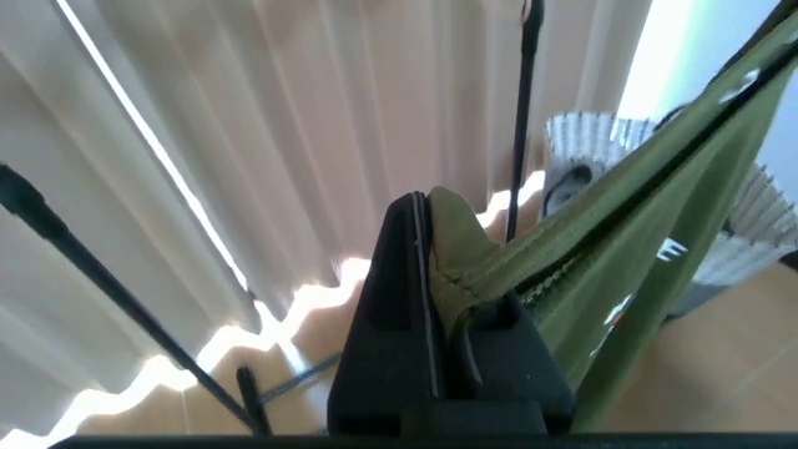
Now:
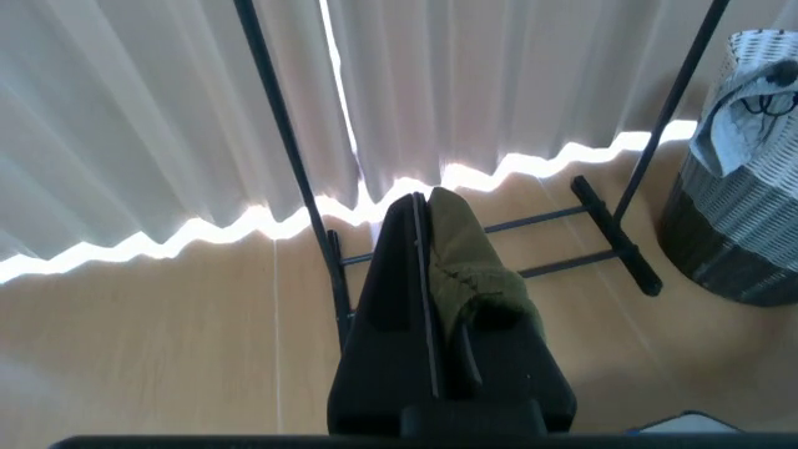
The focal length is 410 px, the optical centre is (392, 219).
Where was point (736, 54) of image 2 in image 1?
[551, 144]
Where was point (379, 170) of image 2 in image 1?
[274, 289]
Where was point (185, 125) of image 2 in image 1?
[47, 312]
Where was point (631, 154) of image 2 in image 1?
[504, 214]
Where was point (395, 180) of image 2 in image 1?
[295, 292]
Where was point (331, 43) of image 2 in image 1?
[191, 201]
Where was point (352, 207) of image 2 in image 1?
[257, 332]
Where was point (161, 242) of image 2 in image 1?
[45, 433]
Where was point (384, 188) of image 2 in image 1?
[285, 305]
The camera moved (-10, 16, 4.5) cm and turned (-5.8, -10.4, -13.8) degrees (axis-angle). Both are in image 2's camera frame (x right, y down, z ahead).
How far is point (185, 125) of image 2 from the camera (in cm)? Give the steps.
Same point in image 1: (47, 312)
Lens distortion: small
Without the rotation = (47, 312) rotated by (5.8, 10.4, 13.8) degrees = (154, 196)
Parallax in y = 196 - 125 = 71 px
Pixels from centre = 196 - 219 = -23 px
Depth = (focal length * move down - pixels from centre * move ahead) / parallax = (410 * 16 - (-23) * 4.5) / 71 = (6560 - (-103.5)) / 71 = 6663.5 / 71 = 93.9 cm
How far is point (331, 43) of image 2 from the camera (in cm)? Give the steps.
Same point in image 1: (191, 201)
Lens distortion: small
Without the rotation = (191, 201) rotated by (5.8, 10.4, 13.8) degrees = (288, 125)
Parallax in y = 125 - 43 = 82 px
Pixels from centre = 125 - 219 = -94 px
Depth = (focal length * move down - pixels from centre * move ahead) / parallax = (410 * 16 - (-94) * 4.5) / 82 = (6560 - (-423)) / 82 = 6983 / 82 = 85.2 cm
